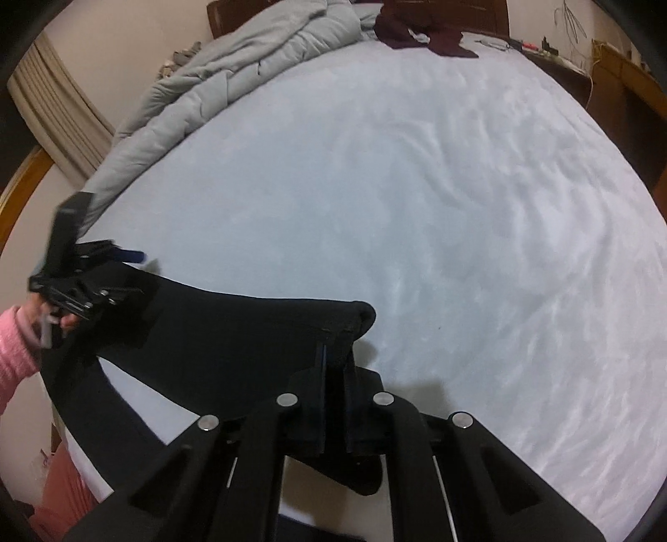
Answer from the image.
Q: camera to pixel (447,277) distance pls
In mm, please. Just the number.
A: 187
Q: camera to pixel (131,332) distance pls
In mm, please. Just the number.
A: 242
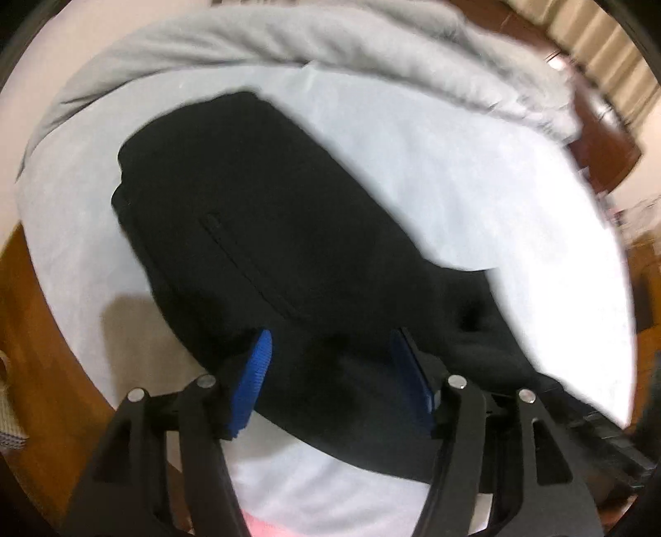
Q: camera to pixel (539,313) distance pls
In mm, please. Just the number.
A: 277
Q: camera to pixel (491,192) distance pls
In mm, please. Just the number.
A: 346
